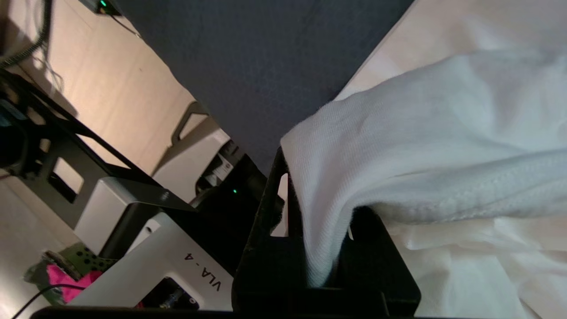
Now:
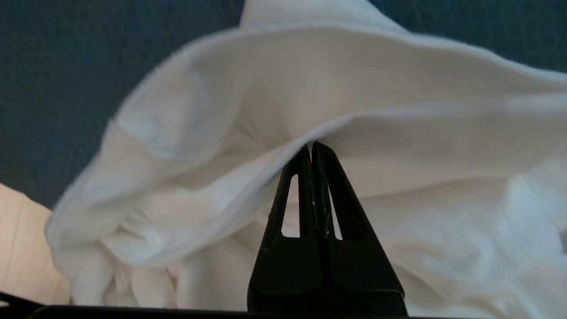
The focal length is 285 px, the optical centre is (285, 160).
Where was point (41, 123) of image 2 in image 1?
[229, 23]
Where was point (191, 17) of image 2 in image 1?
out of view
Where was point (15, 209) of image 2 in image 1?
[108, 111]
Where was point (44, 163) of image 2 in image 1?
[216, 56]
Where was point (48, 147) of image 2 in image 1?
[226, 44]
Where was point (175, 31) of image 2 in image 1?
out of view
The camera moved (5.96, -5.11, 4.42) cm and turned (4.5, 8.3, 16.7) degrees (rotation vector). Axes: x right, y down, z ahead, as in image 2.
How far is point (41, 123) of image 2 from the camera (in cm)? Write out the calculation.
Same point in image 1: (229, 23)
Lens distortion: small
Without the rotation = (229, 23) rotated by (-4.5, -8.3, -16.7) degrees = (152, 71)
Parallax in x = 152 - 41 = 111 px
Pixels from centre = 152 - 285 = -133 px
Depth = (focal length * move right - pixels from centre * move ahead) / parallax = (285 * 5.96 - (-133) * 4.42) / 111 = (1698.6 - (-587.86)) / 111 = 2286.46 / 111 = 20.6 cm
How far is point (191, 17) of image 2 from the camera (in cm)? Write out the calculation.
Same point in image 1: out of view, so can't triangulate
Depth: about 15.6 cm
